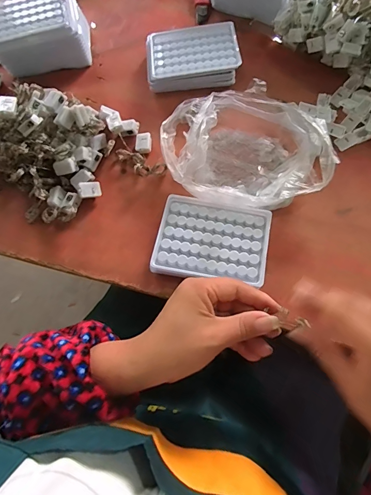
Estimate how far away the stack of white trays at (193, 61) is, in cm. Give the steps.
Edge pixels: (146, 58), (242, 58)
Real size ≈ 14.6 cm
Size in pixels = 242 - 146 = 96 px
Focal length ≈ 340 px
Distance = focal length · real size / size in pixels = 340 · 14.6 / 96 = 51.7 cm
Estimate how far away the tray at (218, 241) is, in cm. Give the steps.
Edge pixels: (157, 233), (268, 250)
Real size ≈ 13.6 cm
Size in pixels = √((268 - 157)² + (250 - 233)²) = 112 px
Distance = focal length · real size / size in pixels = 340 · 13.6 / 112 = 41.3 cm
